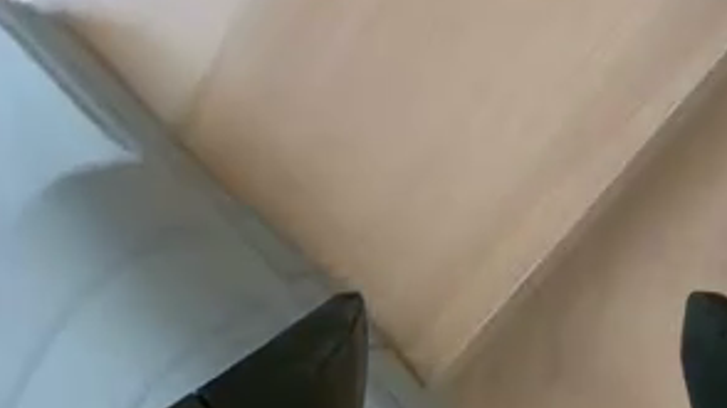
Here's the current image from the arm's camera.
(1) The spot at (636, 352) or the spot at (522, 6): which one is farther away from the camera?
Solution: The spot at (636, 352) is the farther one.
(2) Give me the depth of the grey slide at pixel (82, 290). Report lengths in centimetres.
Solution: Close to 18 centimetres.
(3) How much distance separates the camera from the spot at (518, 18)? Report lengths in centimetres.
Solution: Roughly 17 centimetres from the viewpoint.
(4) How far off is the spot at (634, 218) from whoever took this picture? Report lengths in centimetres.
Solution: 20 centimetres, roughly.
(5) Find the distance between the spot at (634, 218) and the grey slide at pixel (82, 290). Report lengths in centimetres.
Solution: 13 centimetres or so.
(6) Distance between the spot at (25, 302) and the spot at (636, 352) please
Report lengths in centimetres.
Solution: The distance is about 15 centimetres.
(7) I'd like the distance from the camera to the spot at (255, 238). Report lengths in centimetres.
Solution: The depth is 19 centimetres.
